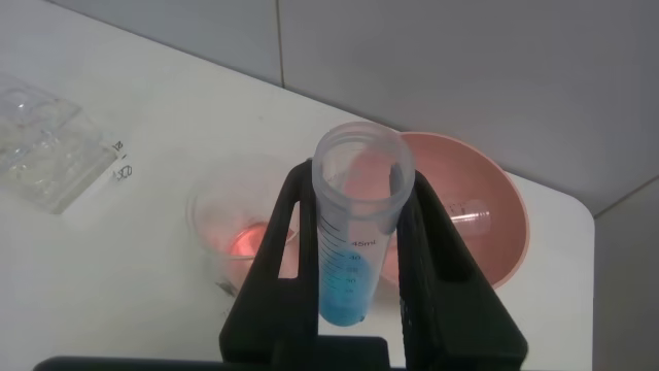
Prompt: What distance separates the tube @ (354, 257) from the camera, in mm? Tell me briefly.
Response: From the lens, the tube @ (354, 257) is about 120 millimetres away.

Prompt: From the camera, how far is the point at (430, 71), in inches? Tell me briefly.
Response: In camera coordinates, the point at (430, 71) has a depth of 12.9 inches.

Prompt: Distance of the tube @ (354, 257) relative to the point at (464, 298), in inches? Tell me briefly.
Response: The point at (464, 298) and the tube @ (354, 257) are 2.0 inches apart.

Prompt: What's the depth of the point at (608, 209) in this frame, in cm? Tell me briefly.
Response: From the lens, the point at (608, 209) is about 36.3 centimetres away.

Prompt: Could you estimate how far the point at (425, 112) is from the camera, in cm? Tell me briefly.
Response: Seen from the camera, the point at (425, 112) lies at a depth of 37.0 centimetres.

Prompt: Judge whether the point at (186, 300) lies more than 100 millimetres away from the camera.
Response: Yes

